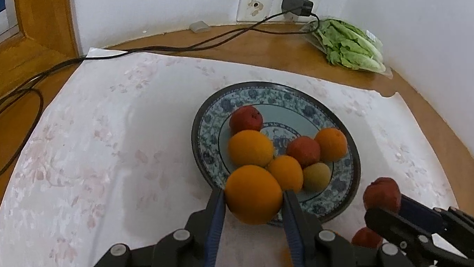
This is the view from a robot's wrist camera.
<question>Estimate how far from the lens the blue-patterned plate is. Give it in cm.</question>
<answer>25.4cm</answer>
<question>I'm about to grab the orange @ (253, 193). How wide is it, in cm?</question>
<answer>3.3cm</answer>
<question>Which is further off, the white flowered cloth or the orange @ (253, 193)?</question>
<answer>the white flowered cloth</answer>
